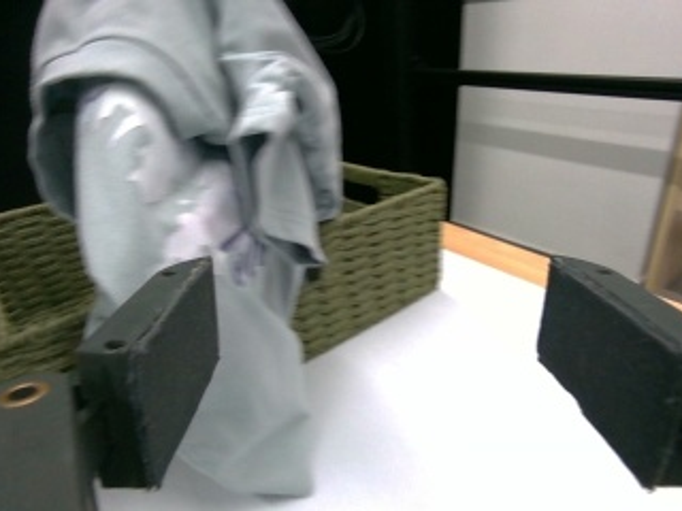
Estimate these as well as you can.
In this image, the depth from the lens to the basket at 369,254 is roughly 0.409 m.
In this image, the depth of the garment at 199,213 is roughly 0.223 m.
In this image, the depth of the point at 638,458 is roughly 0.075 m.
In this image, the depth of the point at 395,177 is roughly 0.481 m.
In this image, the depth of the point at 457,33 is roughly 1.380 m.
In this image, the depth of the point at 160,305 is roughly 0.077 m.
